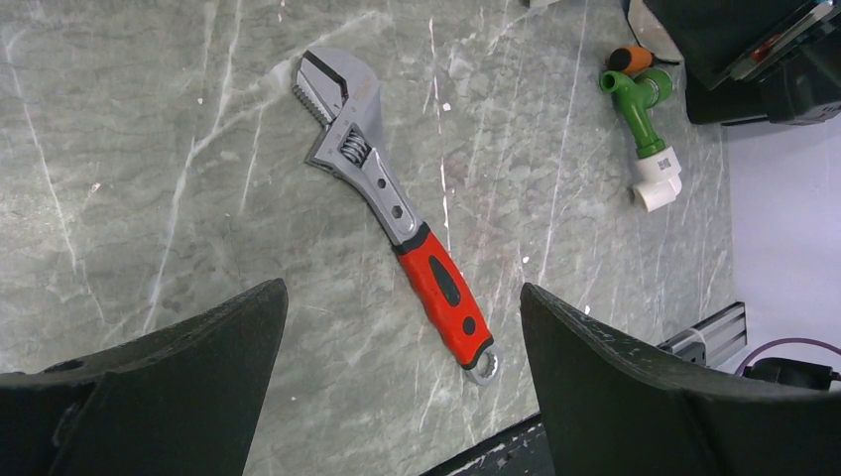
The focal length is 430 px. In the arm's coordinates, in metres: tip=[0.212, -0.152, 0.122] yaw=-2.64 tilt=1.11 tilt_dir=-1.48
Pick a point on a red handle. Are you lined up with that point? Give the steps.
Red handle: at (436, 280)
Where the gripper would land if lowered straight down: (281, 282)
Offset right in the image ~ 0.098 m
Offset up in the image ~ 0.002 m
Image right, in the arm's axes = (cos(yaw), sin(yaw)) = (cos(-2.64), sin(-2.64)) = (-0.877, -0.481)
Image up, in the arm's axes = (-sin(yaw), cos(yaw)) = (0.481, -0.877)
Move = offset right * image right + offset up * image up = 0.098 * (-0.877, -0.481) + 0.002 * (0.481, -0.877) = (-0.085, -0.049) m
Goal = tip + move = (0.212, -0.152) + (-0.085, -0.049) = (0.127, -0.201) m
Distance to move = sqrt((-0.085)**2 + (-0.049)**2) = 0.098 m
Lined up (within 0.02 m)? 0.098 >= 0.02, so no
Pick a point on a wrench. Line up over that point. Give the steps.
Wrench: at (337, 84)
Where the gripper would land if lowered straight down: (281, 282)
Offset right in the image ~ 0.021 m
Offset up in the image ~ 0.113 m
Image right, in the arm's axes = (cos(yaw), sin(yaw)) = (cos(-2.64), sin(-2.64)) = (-0.877, -0.481)
Image up, in the arm's axes = (-sin(yaw), cos(yaw)) = (0.481, -0.877)
Move = offset right * image right + offset up * image up = 0.021 * (-0.877, -0.481) + 0.113 * (0.481, -0.877) = (0.036, -0.109) m
Goal = tip + move = (0.212, -0.152) + (0.036, -0.109) = (0.248, -0.261) m
Distance to move = sqrt(0.036**2 + (-0.109)**2) = 0.115 m
Lined up before the move (within 0.02 m)? 0.115 >= 0.02, so no
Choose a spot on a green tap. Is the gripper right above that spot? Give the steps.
Green tap: at (641, 91)
Where the gripper would land if lowered straight down: (281, 282)
Offset right in the image ~ 0.352 m
Offset up in the image ~ 0.194 m
Image right, in the arm's axes = (cos(yaw), sin(yaw)) = (cos(-2.64), sin(-2.64)) = (-0.877, -0.481)
Image up, in the arm's axes = (-sin(yaw), cos(yaw)) = (0.481, -0.877)
Move = offset right * image right + offset up * image up = 0.352 * (-0.877, -0.481) + 0.194 * (0.481, -0.877) = (-0.215, -0.339) m
Goal = tip + move = (0.212, -0.152) + (-0.215, -0.339) = (-0.003, -0.491) m
Distance to move = sqrt((-0.215)**2 + (-0.339)**2) = 0.401 m
Lined up (within 0.02 m)? 0.401 >= 0.02, so no
